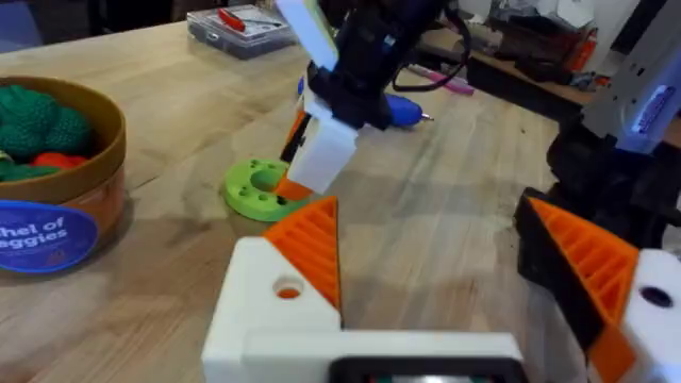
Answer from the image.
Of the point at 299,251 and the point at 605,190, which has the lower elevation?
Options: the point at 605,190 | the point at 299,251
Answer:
the point at 605,190
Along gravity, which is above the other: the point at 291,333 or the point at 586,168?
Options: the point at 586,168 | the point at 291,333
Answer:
the point at 291,333
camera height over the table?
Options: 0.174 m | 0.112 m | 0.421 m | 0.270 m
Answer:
0.270 m
